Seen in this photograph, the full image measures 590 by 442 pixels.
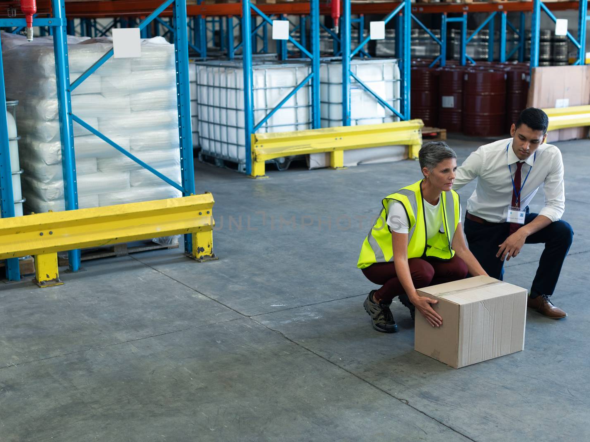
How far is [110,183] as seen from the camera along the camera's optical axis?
6908mm

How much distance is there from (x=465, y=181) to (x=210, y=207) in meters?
2.33

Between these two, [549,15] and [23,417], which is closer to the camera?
[23,417]

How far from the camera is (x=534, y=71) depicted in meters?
13.1

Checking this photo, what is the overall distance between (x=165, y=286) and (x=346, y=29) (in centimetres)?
630

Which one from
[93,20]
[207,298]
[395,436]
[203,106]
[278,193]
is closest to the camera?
[395,436]

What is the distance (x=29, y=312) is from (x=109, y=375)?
1367 mm

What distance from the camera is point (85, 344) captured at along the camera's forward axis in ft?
16.0

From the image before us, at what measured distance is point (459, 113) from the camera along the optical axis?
15297 millimetres

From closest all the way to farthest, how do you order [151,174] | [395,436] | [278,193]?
[395,436] < [151,174] < [278,193]

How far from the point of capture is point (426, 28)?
16.1 meters

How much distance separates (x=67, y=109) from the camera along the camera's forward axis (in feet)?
20.4

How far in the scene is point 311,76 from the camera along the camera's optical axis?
1090 cm

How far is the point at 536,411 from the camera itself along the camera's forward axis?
391cm

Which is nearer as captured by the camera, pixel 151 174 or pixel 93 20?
pixel 151 174

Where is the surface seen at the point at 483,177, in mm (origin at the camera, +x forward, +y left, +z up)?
(5297, -1313, 301)

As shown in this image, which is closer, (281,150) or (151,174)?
(151,174)

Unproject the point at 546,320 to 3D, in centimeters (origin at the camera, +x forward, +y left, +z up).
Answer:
(526, -174, -69)

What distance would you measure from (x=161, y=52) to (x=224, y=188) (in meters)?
3.35

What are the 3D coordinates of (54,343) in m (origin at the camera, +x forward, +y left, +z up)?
(4.92, 1.54, -0.79)

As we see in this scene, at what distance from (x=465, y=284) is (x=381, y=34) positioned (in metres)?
7.52

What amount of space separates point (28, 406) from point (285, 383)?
1377 millimetres

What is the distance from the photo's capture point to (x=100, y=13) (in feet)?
35.9
